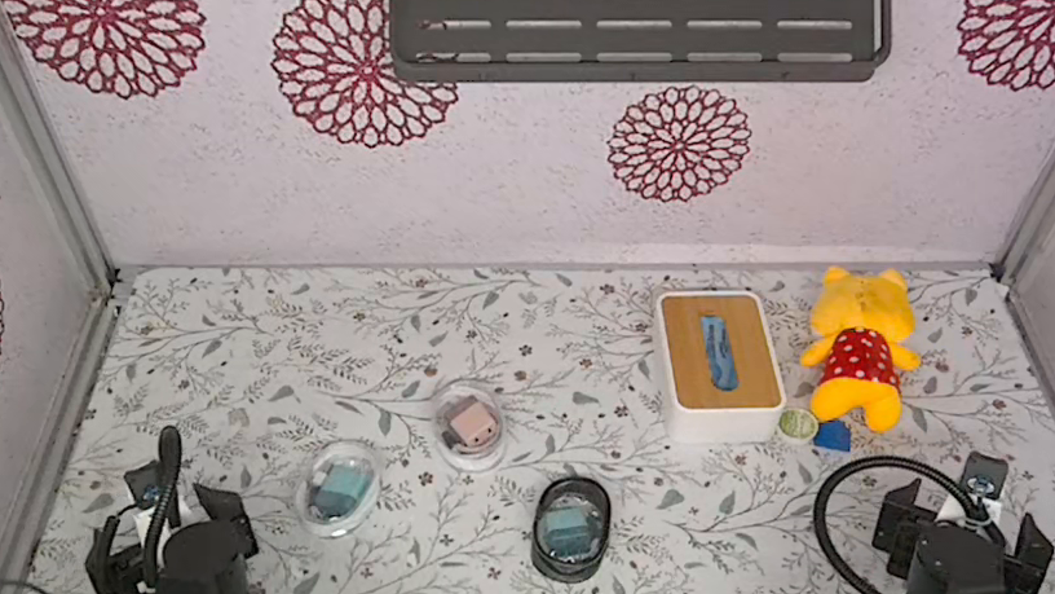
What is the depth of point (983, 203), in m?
1.207
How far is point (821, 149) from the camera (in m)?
1.152
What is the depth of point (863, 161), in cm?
116.9
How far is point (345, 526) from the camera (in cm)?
99.1
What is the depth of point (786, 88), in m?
1.092
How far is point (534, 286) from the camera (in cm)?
122.6
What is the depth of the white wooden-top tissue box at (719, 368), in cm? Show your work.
Real size ≈ 13.9 cm
Edges: (657, 368), (781, 368)
Size in pixels = 781 - 657 = 124 px
Focal length ≈ 960 px
Depth = focal length × real size / size in pixels = 960 × 13.9 / 124 = 107.6 cm
